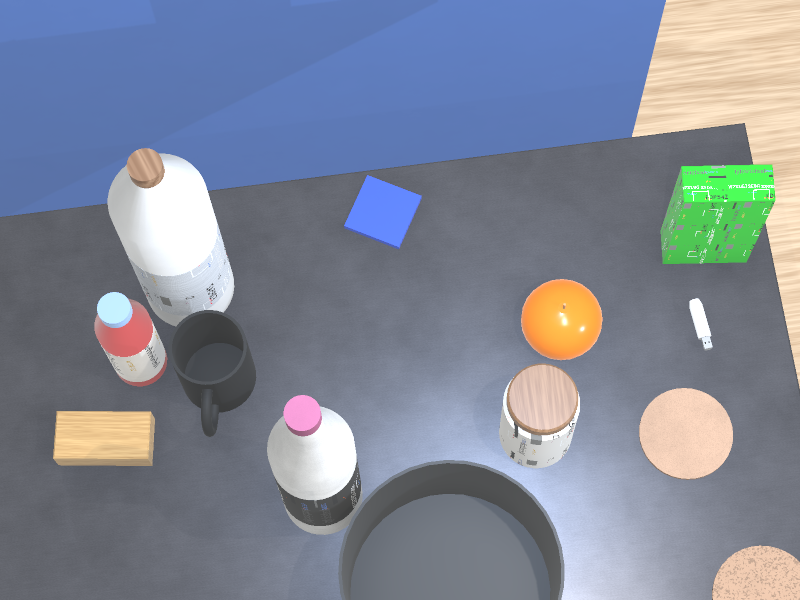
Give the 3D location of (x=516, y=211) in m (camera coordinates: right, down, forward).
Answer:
(0.117, -0.089, 1.874)

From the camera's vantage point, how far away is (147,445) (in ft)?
5.809

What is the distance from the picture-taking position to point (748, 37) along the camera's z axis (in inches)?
117.37

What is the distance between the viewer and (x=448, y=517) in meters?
1.770

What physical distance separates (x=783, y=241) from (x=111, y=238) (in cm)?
133.1

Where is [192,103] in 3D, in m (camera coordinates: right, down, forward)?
(-0.267, -0.253, 2.398)

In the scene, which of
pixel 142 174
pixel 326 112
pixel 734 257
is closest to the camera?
pixel 142 174

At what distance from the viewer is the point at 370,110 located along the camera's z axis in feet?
8.166

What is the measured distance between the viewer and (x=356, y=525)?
5.513 feet

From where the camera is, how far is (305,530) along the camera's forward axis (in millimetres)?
1769

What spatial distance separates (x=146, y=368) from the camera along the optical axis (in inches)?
69.94

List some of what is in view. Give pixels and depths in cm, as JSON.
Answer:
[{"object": "bottle", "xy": [130, 339], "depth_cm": 170.3}, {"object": "coaster", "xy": [685, 433], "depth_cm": 179.3}]

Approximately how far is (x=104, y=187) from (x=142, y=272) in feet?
3.076

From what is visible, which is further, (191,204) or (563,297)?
(563,297)

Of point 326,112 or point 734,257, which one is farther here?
point 326,112

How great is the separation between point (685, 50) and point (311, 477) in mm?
1591

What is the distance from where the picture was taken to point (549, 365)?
5.522ft

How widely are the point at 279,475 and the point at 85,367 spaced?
32.2 centimetres
